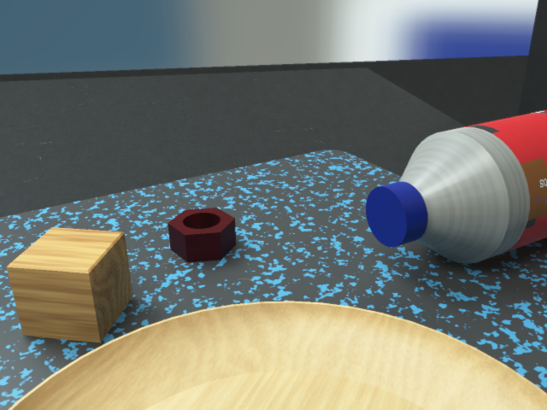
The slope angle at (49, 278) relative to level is 90°.
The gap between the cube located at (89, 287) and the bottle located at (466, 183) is 11.8 centimeters.
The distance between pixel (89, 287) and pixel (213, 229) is 8.6 centimeters.
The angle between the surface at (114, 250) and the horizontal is 89°.
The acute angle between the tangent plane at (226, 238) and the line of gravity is 0°.
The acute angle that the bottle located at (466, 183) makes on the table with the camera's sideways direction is 29°.
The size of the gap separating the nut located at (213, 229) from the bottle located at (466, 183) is 7.4 centimeters.
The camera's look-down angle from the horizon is 24°.
